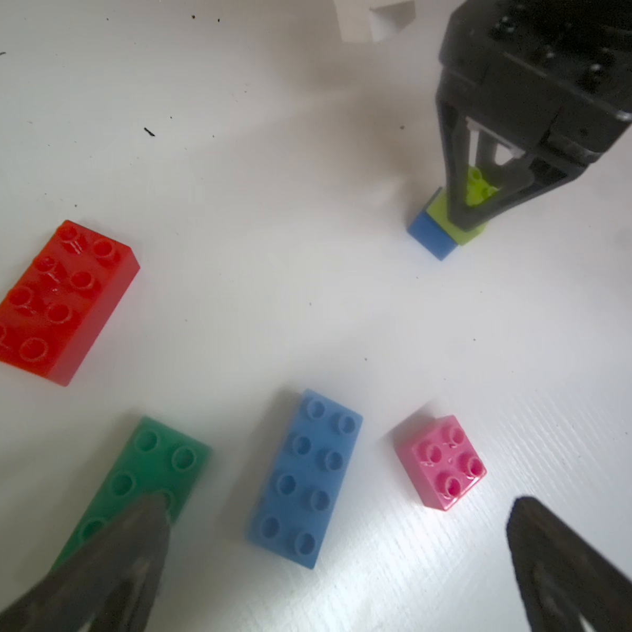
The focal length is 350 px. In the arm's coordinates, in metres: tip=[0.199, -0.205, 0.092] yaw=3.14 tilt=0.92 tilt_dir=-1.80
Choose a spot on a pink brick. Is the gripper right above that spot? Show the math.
Pink brick: pixel (442, 462)
Spot straight below the gripper: (297, 503)
Gap right in the image ≈ 0.071 m
Gap up in the image ≈ 0.015 m
Image right, in the arm's axes = (cos(yaw), sin(yaw)) = (cos(3.14), sin(3.14)) = (-1.000, 0.002)
Image up, in the arm's axes = (-sin(yaw), cos(yaw)) = (-0.002, -1.000)
Move = gap right * image right + gap up * image up = 0.071 * (-1.000, 0.002) + 0.015 * (-0.002, -1.000) = (-0.071, -0.015) m
Target = tip + move = (0.199, -0.205) + (-0.071, -0.015) = (0.128, -0.220) m
Length of the move = sqrt((-0.071)^2 + (-0.015)^2) = 0.073 m
Lined up (within 0.02 m)? 0.073 >= 0.02, so no
